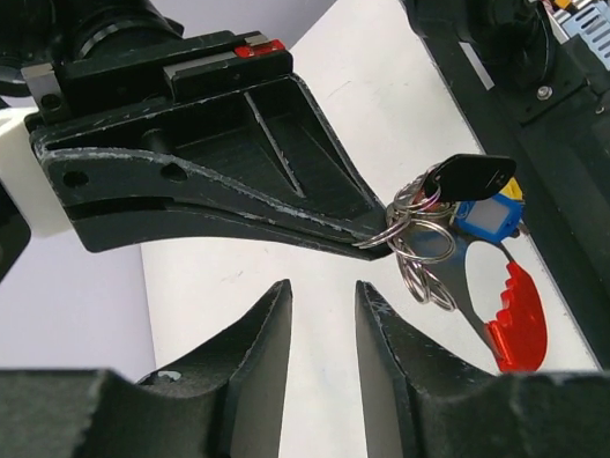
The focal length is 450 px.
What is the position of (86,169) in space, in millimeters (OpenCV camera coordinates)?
(-74, -20, 157)

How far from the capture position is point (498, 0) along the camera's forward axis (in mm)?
375

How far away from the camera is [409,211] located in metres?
0.159

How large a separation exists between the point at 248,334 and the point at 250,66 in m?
0.117

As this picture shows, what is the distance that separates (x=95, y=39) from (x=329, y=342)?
46.0 cm

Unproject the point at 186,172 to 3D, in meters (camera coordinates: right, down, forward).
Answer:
(-0.041, -0.019, 0.161)

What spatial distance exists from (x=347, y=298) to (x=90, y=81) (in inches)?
17.82

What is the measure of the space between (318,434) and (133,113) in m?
0.507

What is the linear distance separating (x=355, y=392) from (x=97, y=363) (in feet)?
1.624

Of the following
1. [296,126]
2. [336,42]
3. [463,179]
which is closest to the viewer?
[463,179]

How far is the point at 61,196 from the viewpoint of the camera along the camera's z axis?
162 millimetres

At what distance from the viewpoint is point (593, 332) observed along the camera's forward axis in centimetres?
38.3

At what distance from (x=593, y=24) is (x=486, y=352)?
0.333 meters

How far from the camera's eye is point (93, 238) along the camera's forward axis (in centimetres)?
18.5

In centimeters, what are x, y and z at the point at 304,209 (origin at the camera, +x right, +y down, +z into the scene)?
(0.0, -0.7, 16.1)

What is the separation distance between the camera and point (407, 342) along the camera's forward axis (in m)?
0.092

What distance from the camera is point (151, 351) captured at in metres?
0.875

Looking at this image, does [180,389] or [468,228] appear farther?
[468,228]

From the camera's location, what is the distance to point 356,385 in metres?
0.540

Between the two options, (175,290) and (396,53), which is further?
(175,290)

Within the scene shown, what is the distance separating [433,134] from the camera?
0.528 meters

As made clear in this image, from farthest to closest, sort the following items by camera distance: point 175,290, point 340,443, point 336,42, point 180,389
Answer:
point 175,290 → point 336,42 → point 340,443 → point 180,389

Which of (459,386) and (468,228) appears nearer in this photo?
(459,386)
